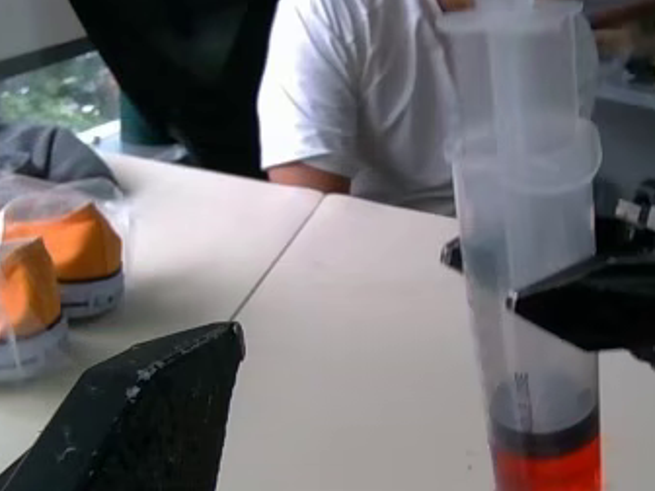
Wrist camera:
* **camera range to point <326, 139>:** 93.5 cm
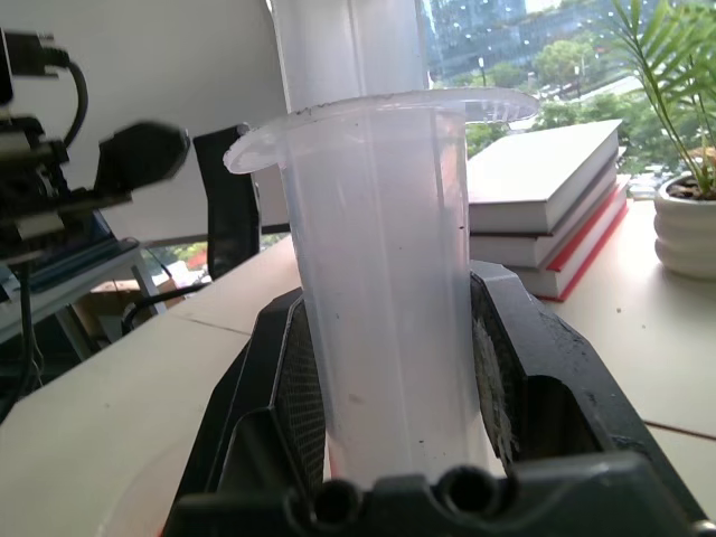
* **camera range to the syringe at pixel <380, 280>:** 8.0 cm
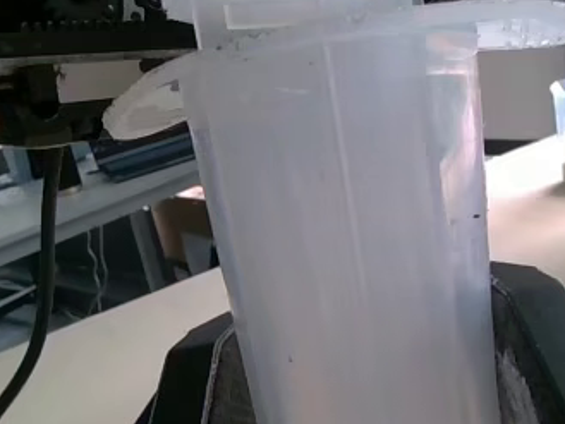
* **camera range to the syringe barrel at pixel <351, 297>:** 7.5 cm
